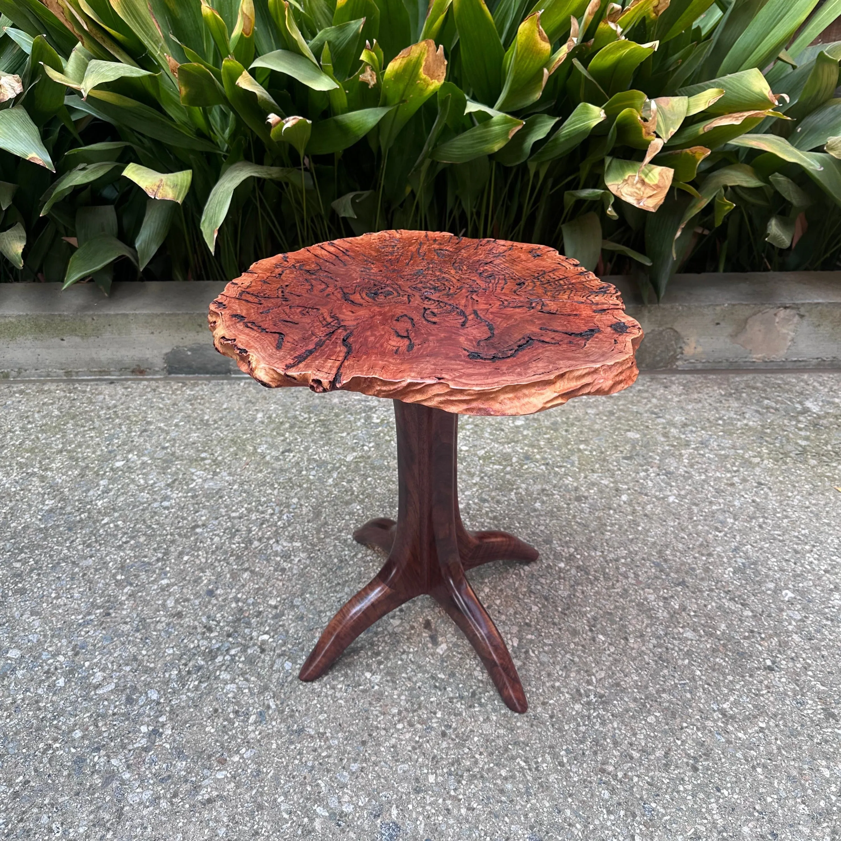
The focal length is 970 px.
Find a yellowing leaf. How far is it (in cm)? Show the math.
Pixel: (409, 86)
Endpoints: (380, 145), (432, 40)
Span in the image = sqrt((432 - 380)^2 + (145 - 40)^2) = 117 px
Real span: about 18.8 cm
Depth = focal length * real span / span in the image = 970 * 18.8 / 117 = 155.9 cm
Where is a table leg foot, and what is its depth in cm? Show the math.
Pixel: (482, 637)
Endpoints: (446, 579), (525, 710)
Span in the image = sqrt((525 - 446)^2 + (710 - 579)^2) = 153 px
Real span: about 20.0 cm
Depth = focal length * real span / span in the image = 970 * 20.0 / 153 = 126.8 cm
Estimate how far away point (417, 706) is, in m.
1.237
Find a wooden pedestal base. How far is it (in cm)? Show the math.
Pixel: (428, 554)
Endpoints: (423, 405), (514, 710)
Span in the image = sqrt((514 - 423)^2 + (710 - 405)^2) = 318 px
Real span: about 42.1 cm
Depth = focal length * real span / span in the image = 970 * 42.1 / 318 = 128.4 cm
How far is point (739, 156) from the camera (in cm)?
182.5
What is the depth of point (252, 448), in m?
1.716
